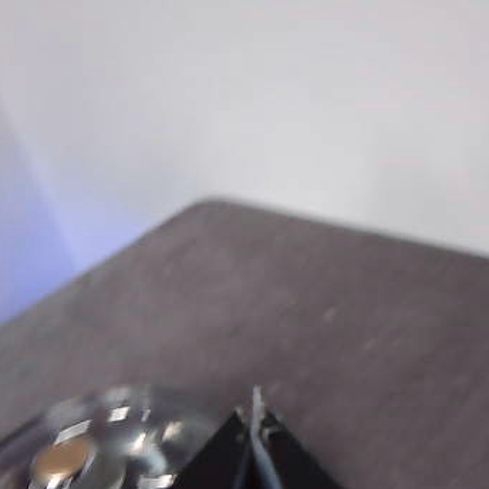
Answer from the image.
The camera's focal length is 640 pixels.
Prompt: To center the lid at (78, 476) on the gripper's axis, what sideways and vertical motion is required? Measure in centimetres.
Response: It's 11.4 cm to the left and 18.7 cm down.

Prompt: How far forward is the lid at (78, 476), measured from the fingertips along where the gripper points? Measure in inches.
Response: Approx. 9.3 in.

